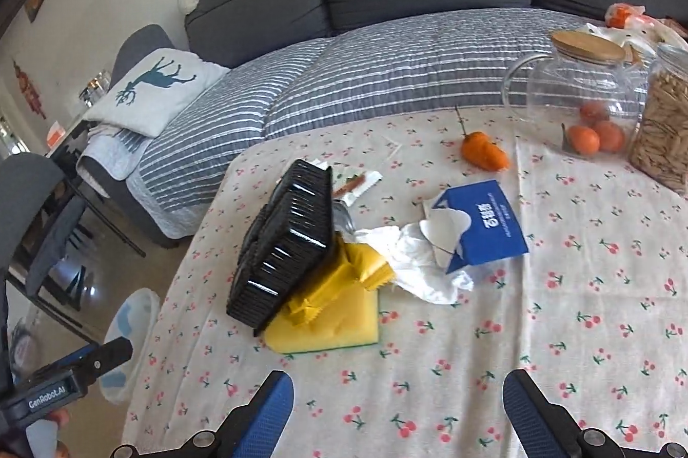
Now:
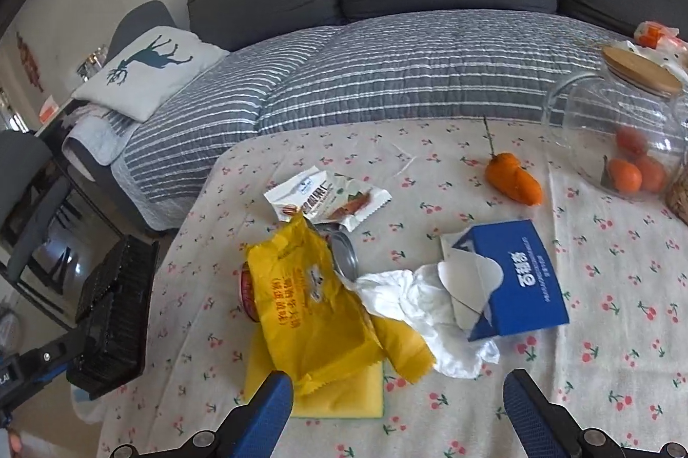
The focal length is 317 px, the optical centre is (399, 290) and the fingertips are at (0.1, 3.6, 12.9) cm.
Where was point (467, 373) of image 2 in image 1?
[446, 300]
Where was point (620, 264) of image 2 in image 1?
[581, 211]
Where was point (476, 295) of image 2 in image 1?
[451, 240]
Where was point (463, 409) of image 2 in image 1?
[446, 331]
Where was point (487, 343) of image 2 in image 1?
[461, 274]
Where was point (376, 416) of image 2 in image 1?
[373, 341]
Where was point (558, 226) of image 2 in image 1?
[523, 185]
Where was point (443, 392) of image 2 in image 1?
[428, 319]
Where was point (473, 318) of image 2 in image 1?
[449, 257]
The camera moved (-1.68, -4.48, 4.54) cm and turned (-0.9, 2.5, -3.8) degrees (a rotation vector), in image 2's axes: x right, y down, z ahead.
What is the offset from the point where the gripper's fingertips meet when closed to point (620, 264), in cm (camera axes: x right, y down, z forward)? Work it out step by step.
Same point in image 1: (581, 211)
Lens distortion: too large to triangulate
Estimated depth ≈ 20.7 cm
Right of the camera ≈ 17.5 cm
Down from the camera ≈ -2.1 cm
Offset = (right, down, depth) - fingertips = (17.5, -2.1, 20.7) - (0.1, 3.6, 12.9) = (17.4, -5.7, 7.8) cm
Between the fingers? no
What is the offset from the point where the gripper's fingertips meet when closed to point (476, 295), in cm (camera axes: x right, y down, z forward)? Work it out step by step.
Same point in image 1: (451, 240)
Lens distortion: small
Without the rotation = (451, 240) rotated by (0.9, -2.5, 3.8) degrees = (440, 238)
Parallax in y = 238 - 295 = -57 px
Pixels from centre = 238 - 290 = -52 px
Depth = (focal length × move down - pixels from centre × move ahead) / parallax = (317 × (-4.48) - (-52) × 4.54) / (-57) = (-1420.16 - (-236.08)) / (-57) = -1184.08 / (-57) = 20.8 cm
Right of the camera = (x - centre x) × depth / focal length = (476 - 399) × 20.8 / 317 = 5.1 cm
Down from the camera = (y - centre y) × depth / focal length = (295 - 290) × 20.8 / 317 = 0.3 cm
Offset = (right, down, depth) - fingertips = (5.1, 0.3, 20.8) - (0.1, 3.6, 12.9) = (5.0, -3.3, 7.9) cm
Between the fingers? no
